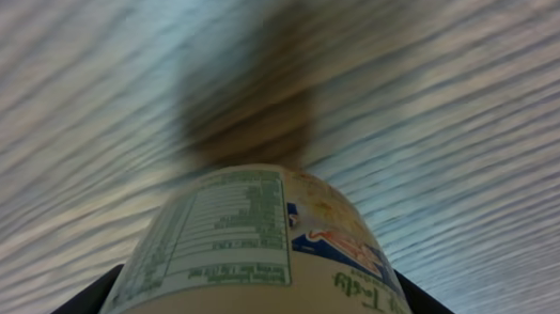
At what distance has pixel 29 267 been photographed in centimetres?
15.9

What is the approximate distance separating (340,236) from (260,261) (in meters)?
0.02

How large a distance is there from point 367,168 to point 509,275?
0.09 metres

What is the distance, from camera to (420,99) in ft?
0.42

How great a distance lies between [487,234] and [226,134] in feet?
0.39

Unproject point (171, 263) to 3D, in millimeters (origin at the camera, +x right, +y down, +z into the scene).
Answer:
(-21, 20, 65)

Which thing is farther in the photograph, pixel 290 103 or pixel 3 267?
pixel 3 267

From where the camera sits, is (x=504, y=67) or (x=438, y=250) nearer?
(x=504, y=67)

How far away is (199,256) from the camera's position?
0.212 feet

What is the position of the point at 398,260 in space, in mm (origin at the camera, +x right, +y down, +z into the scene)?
(53, 46, 159)

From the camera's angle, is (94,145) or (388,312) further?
(94,145)

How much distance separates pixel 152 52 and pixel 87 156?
0.05 metres

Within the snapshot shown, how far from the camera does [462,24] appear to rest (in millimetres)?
117

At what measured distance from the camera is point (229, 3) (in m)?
0.11

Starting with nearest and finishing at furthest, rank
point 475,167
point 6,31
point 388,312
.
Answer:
point 388,312 < point 6,31 < point 475,167

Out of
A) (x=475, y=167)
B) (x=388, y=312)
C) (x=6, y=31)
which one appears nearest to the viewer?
(x=388, y=312)

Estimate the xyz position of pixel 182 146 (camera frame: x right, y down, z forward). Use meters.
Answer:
(-0.039, -0.004, 0.134)

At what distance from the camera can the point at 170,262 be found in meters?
0.07

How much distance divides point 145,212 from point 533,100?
15.6 cm

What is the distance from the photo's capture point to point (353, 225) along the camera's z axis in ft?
0.27

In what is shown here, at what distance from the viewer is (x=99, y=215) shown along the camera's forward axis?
14.7 cm

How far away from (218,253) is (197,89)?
76 mm

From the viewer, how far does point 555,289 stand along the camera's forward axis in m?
0.17
